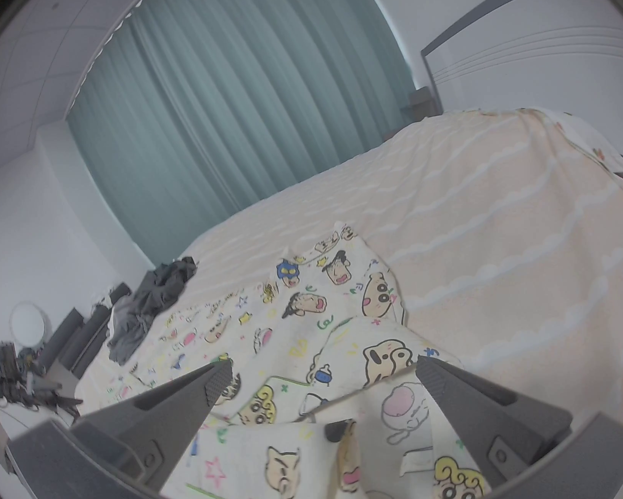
pixel (x=456, y=357) range from camera - 4.7 inches
estimated 3D distance, pixel (x=456, y=357) to pixel (x=358, y=162) - 36.3 inches
pixel (x=369, y=291) distance from pixel (x=226, y=161) - 68.1 inches
measured depth of pixel (x=269, y=188) - 64.5 inches
pixel (x=491, y=211) → pixel (x=269, y=188) length - 64.1 inches
pixel (x=358, y=162) camera depth - 34.9 inches
range to pixel (x=150, y=368) - 11.5 inches
measured depth of pixel (x=226, y=161) - 60.3 inches
